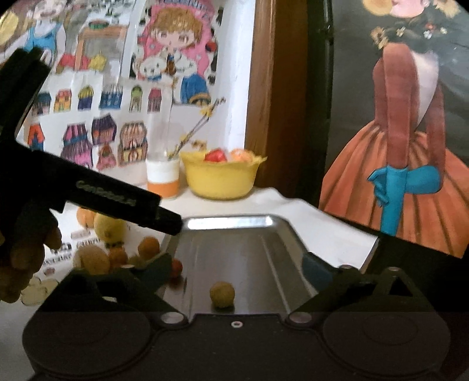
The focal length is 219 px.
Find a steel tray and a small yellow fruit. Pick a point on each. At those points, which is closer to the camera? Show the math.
Steel tray: at (228, 222), depth ≈ 38.8 cm
Small yellow fruit: at (221, 294), depth ≈ 20.5 cm
Comparison: 20.5 < 38.8
Closer to the camera: small yellow fruit
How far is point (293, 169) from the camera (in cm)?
74.3
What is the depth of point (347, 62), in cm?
55.3
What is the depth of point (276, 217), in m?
0.388
